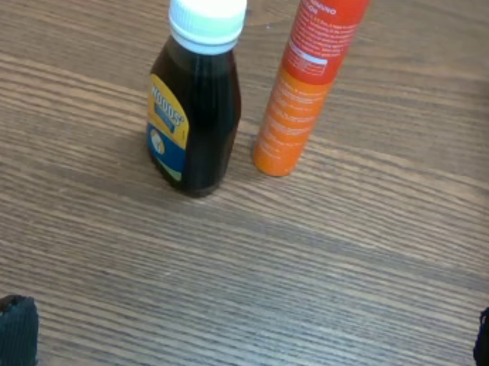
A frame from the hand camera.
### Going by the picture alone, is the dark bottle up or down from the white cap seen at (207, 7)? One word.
down

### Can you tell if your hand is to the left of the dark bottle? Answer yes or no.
no

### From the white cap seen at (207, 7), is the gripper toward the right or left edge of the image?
right

